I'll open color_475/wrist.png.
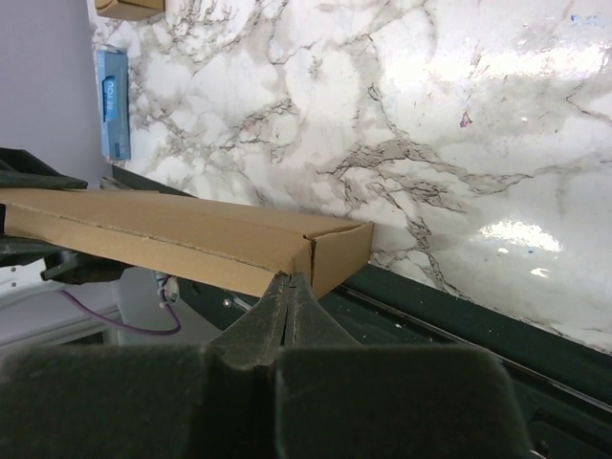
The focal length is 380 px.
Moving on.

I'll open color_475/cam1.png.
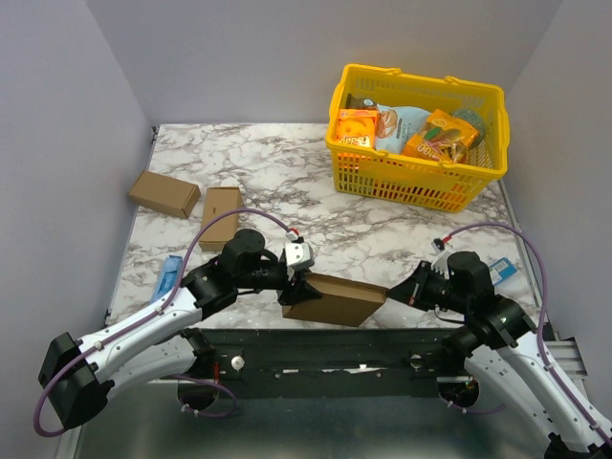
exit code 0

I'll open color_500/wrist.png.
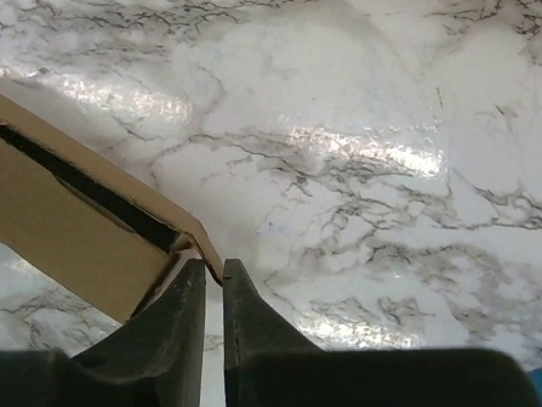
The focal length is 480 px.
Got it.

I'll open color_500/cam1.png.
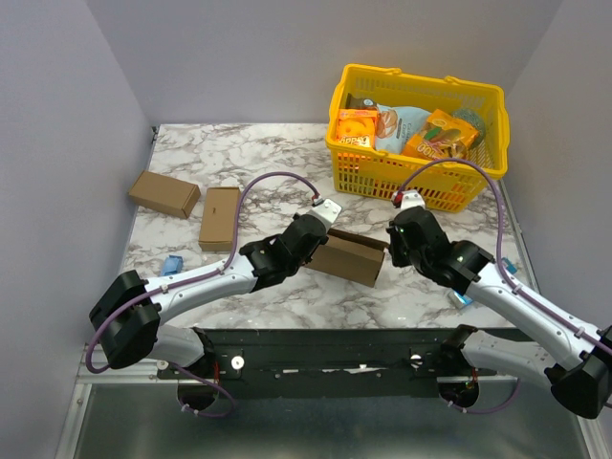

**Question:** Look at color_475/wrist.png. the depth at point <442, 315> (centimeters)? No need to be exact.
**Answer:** 25

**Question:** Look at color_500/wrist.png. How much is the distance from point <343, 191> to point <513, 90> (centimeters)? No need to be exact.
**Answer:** 12

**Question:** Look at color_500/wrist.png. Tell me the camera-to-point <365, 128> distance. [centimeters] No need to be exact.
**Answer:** 29

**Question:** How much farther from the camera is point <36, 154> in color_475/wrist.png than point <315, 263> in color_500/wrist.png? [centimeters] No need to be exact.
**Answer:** 37

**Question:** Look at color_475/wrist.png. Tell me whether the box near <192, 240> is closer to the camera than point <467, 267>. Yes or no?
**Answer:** Yes

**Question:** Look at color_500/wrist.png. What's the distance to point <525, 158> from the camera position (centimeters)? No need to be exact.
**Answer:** 30

